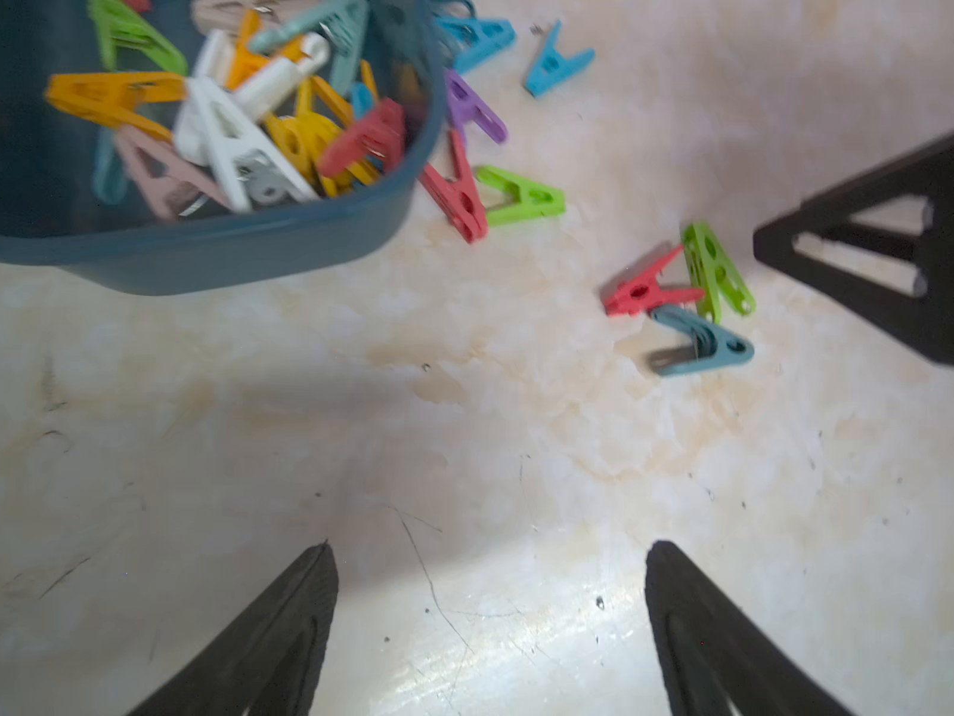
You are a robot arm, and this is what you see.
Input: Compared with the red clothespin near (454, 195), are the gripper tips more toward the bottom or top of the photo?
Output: bottom
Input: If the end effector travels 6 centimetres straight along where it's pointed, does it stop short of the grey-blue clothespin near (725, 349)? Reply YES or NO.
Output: YES
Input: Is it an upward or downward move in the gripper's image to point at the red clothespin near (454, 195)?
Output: up
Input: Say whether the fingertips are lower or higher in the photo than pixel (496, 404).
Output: lower
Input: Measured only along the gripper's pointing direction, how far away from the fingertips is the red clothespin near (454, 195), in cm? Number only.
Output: 14.2
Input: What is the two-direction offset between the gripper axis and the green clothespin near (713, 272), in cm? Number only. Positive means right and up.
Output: (12.8, 2.2)
